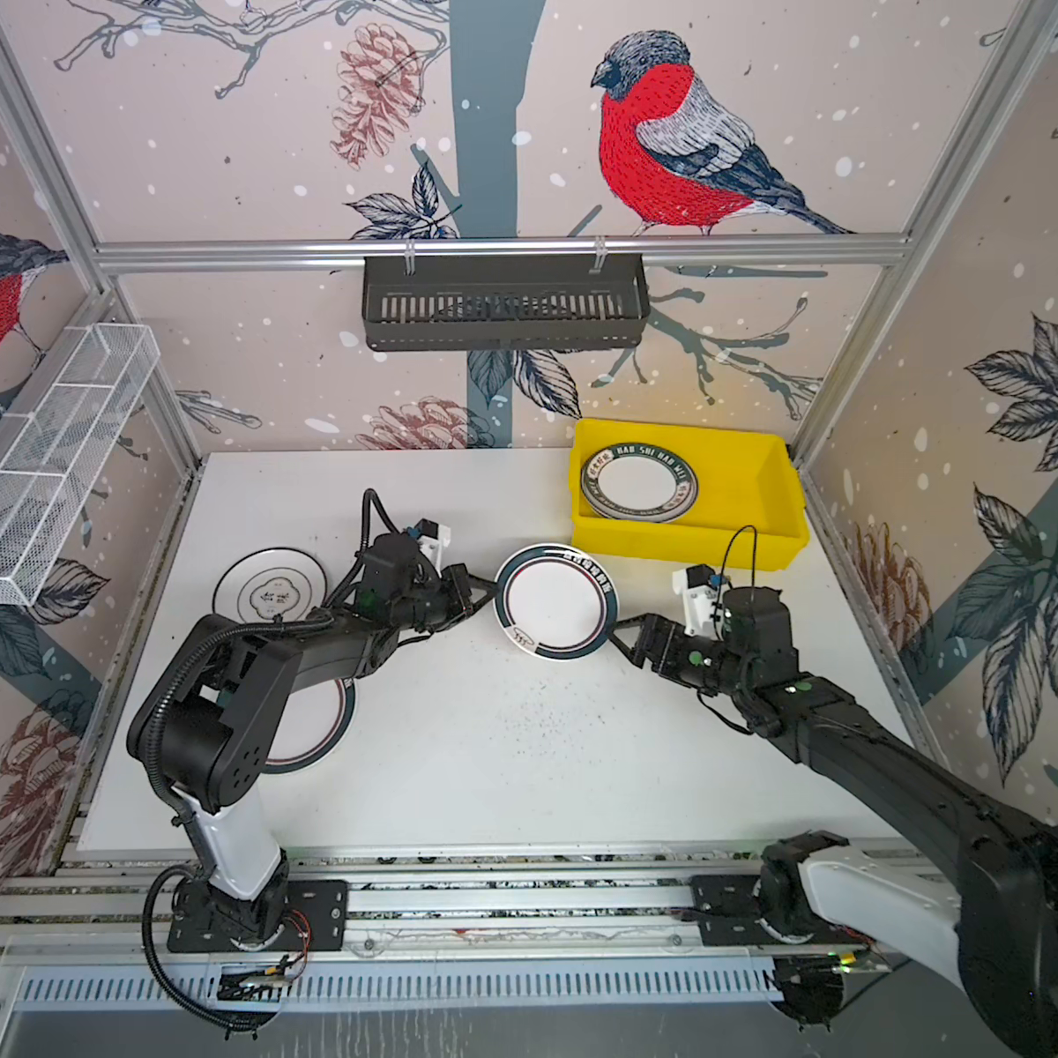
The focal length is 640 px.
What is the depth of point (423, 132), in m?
0.875
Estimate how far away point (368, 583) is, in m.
0.759
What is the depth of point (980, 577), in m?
0.833
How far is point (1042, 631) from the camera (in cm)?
74.2
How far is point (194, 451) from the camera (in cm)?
127.1
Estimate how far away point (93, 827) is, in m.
0.817
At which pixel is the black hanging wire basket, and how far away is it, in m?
(433, 305), 1.104 m
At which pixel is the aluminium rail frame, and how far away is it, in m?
(404, 906), 0.756 m
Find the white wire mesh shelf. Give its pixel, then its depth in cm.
(1, 551), 71.2 cm
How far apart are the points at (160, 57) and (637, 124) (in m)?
0.620
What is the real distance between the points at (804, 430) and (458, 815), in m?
0.955
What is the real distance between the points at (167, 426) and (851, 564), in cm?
127.1
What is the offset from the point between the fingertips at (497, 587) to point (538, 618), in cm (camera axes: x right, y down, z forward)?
5.8, 4.4, 0.0
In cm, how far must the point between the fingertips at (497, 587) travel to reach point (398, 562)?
21.2
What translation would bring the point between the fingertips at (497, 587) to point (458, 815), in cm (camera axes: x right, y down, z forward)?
-5.5, 28.0, -9.7
